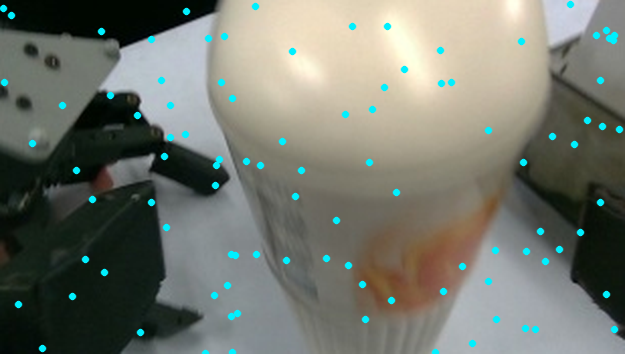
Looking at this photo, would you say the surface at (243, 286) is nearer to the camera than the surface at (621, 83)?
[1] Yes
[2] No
2
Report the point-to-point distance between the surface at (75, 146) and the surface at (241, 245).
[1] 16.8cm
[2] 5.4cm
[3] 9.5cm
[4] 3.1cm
3
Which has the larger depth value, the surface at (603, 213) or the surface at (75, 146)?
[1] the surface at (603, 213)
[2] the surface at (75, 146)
2
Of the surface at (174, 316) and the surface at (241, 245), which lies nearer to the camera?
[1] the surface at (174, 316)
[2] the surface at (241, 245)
1
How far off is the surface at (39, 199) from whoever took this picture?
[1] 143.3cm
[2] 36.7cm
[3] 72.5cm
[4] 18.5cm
4
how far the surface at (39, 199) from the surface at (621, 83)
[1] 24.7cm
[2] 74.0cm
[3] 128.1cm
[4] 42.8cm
1
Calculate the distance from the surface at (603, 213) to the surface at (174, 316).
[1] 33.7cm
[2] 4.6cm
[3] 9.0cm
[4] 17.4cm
4
